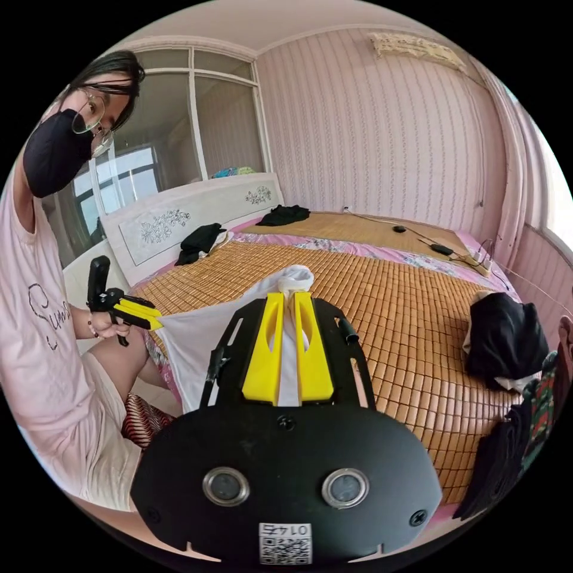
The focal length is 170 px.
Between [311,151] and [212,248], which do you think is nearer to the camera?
[212,248]

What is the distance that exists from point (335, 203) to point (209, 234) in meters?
1.51

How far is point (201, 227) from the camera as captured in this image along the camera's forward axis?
3.993ft

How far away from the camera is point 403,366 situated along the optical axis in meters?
0.34

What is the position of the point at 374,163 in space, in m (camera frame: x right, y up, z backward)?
(0.945, 1.320, -1.307)

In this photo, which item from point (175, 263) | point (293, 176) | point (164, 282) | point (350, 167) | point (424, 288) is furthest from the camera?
point (293, 176)

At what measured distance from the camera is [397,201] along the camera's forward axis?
1.41 metres

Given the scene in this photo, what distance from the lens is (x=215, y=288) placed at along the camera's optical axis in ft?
2.49

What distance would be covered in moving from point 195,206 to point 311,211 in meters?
1.39

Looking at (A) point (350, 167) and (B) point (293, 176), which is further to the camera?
(B) point (293, 176)

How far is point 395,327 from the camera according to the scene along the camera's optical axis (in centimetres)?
44.0

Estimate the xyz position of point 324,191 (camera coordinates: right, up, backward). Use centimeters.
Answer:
(50.0, 120.9, -181.5)

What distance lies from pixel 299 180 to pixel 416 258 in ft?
5.81

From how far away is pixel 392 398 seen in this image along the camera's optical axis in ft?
0.92

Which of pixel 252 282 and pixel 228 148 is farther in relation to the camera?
pixel 228 148

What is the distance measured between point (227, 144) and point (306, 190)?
1.55m

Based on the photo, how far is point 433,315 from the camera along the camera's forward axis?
17.24 inches

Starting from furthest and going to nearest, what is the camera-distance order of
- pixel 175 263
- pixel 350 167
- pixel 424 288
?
pixel 350 167 > pixel 175 263 > pixel 424 288

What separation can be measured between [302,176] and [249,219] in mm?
909

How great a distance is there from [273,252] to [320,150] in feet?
5.11

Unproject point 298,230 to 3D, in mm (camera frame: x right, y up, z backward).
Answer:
(117, 499, -1356)

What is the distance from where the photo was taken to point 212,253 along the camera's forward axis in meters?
1.18

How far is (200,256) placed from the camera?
1122 mm
